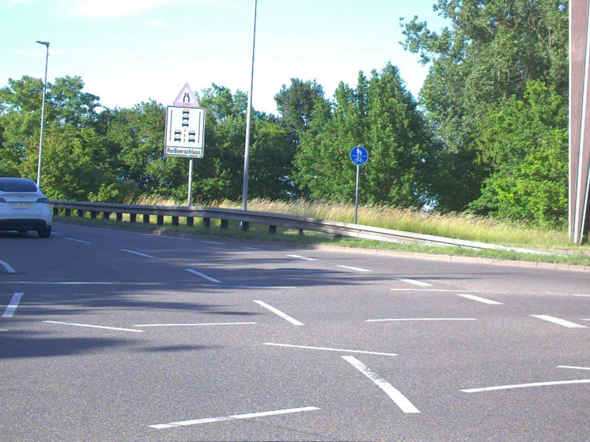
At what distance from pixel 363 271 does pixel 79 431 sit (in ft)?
53.3

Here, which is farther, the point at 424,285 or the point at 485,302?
the point at 424,285

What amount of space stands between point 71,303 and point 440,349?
5747 mm

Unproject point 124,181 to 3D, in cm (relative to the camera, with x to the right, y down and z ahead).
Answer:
(-1007, -233, 7432)

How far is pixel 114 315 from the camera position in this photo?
1548 centimetres

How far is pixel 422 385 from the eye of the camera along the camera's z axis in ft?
35.0

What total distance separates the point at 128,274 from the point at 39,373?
1155 cm

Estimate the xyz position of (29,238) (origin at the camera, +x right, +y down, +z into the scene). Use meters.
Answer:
(-7.02, 0.46, 33.32)

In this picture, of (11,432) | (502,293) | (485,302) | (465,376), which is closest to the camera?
(11,432)

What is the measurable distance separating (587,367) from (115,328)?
17.3 ft

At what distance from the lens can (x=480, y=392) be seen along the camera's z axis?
1036 cm

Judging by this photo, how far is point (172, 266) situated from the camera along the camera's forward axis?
24.5 meters

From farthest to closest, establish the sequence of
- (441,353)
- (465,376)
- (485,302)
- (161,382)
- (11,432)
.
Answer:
1. (485,302)
2. (441,353)
3. (465,376)
4. (161,382)
5. (11,432)

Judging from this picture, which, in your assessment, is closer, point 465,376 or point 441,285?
point 465,376

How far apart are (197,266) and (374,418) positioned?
51.7ft

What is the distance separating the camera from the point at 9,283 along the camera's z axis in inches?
765

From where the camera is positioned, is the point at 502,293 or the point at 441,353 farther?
the point at 502,293

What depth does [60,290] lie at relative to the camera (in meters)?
18.6

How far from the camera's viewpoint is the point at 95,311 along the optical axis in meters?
15.9

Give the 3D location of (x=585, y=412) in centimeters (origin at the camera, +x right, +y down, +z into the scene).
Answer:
(217, 142, 948)

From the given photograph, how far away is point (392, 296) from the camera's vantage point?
63.5ft

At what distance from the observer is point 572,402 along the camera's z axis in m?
9.89

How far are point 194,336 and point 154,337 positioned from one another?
17.1 inches
